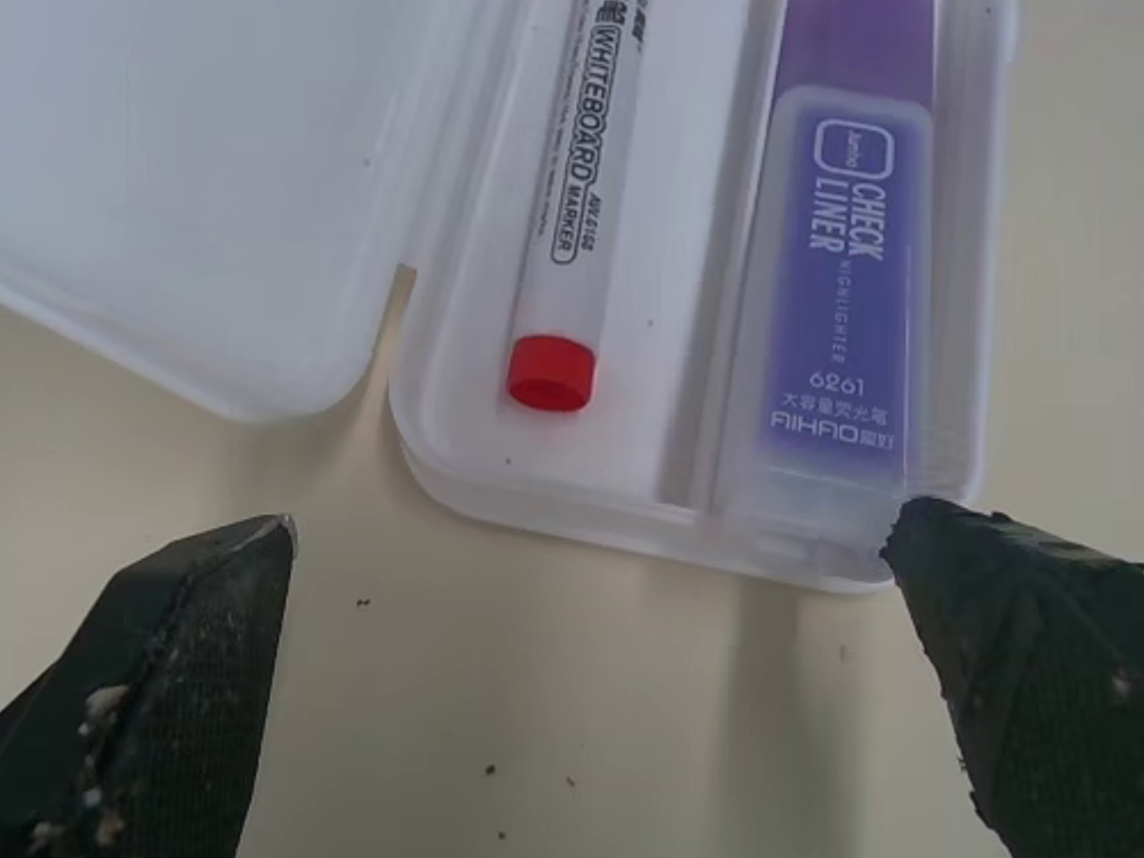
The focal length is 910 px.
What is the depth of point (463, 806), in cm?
12.7
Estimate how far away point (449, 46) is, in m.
0.152
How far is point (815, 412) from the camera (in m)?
0.122
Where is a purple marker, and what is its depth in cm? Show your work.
Position in the image: (824, 433)
Edge pixels: (754, 234), (931, 259)
Apparent span = √((931 − 754)² + (259 − 234)²) = 179 px
Physical span ≈ 2.6 cm
Depth = focal length × physical span / apparent span = 910 × 2.6 / 179 = 13.2 cm
